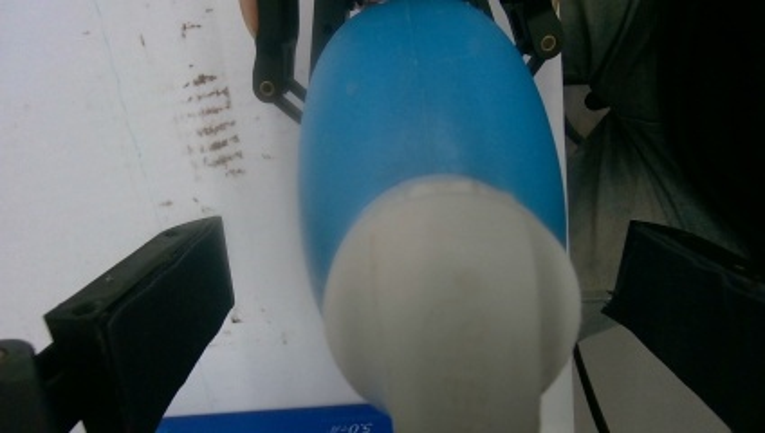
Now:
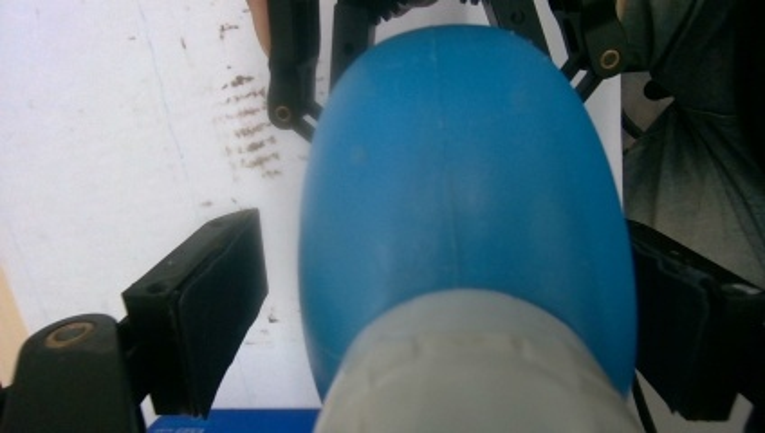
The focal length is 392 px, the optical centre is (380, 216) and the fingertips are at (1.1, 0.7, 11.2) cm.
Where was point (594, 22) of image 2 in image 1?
[534, 11]
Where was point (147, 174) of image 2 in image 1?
[101, 172]
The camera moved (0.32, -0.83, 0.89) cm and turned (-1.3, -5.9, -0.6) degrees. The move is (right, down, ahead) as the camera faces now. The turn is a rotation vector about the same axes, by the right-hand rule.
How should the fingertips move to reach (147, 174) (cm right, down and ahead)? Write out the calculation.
Match in image 1: (101, 172)
Lens distortion: small
Without the rotation = (101, 172) rotated by (1.3, 5.9, 0.6) degrees = (158, 164)
Parallax in x = 158 - 147 = 11 px
Pixels from centre = 158 - 380 = -222 px
Depth = (focal length * move right - pixels from centre * move ahead) / parallax = (392 * 0.32 - (-222) * 0.89) / 11 = (125.44 - (-197.58)) / 11 = 323.02 / 11 = 29.4 cm
Right of the camera ~ -17.7 cm
Down from the camera ~ -3.2 cm
Offset = (right, down, depth) - fingertips = (-17.7, -3.2, 29.4) - (1.1, 0.7, 11.2) = (-18.8, -3.9, 18.2) cm
Between the fingers? no
